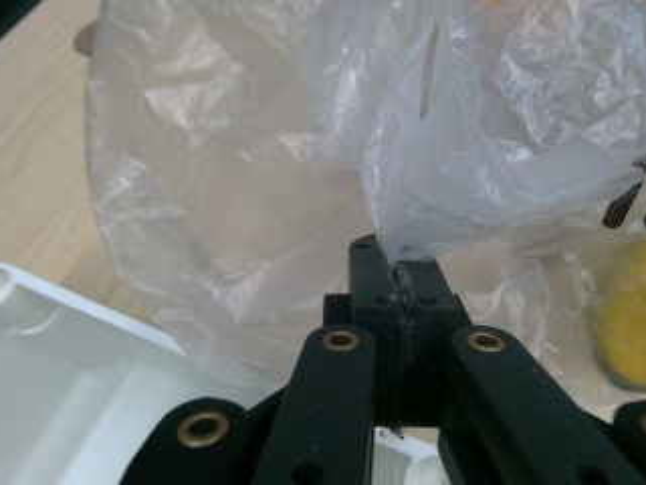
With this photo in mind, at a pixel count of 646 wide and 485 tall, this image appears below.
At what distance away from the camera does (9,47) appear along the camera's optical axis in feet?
1.219

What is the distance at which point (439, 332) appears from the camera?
3.17 inches

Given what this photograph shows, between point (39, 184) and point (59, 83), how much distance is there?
9.6 cm

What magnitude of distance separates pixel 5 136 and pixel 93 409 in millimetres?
218

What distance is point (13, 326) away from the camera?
0.182 m

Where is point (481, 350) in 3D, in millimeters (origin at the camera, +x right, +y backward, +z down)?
(25, -68, 17)

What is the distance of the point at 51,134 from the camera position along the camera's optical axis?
1.046 feet

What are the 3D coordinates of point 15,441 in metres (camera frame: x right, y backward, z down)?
(-0.140, -0.206, 0.090)

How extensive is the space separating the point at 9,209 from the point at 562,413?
0.334 meters

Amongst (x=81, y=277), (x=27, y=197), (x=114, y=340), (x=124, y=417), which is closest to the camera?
(x=114, y=340)

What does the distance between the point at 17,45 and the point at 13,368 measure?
30.3cm

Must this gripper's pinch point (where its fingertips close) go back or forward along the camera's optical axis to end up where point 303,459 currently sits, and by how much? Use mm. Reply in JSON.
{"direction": "back", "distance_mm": 64}

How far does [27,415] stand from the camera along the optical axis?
0.207 metres

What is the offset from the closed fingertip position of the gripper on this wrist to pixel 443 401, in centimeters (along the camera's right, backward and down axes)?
(0.6, 3.5, 2.1)

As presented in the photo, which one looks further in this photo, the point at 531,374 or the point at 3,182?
the point at 3,182

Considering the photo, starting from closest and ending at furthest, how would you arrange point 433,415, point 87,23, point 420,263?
point 433,415, point 420,263, point 87,23

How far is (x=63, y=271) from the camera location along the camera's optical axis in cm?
26.4

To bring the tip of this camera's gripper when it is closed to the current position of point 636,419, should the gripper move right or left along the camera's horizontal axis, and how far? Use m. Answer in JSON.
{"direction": "right", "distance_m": 0.025}

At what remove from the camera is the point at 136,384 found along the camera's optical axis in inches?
8.86

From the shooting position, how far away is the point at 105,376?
0.228 m

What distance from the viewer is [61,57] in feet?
1.173

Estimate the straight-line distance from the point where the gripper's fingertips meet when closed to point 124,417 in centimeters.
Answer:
17.4

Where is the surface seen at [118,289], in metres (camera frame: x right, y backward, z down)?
(-0.116, -0.254, 0.027)

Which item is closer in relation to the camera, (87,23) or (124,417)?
(124,417)

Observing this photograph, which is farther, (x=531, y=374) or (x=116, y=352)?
(x=116, y=352)

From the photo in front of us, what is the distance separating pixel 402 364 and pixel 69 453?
206mm

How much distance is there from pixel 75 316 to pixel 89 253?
0.101 m
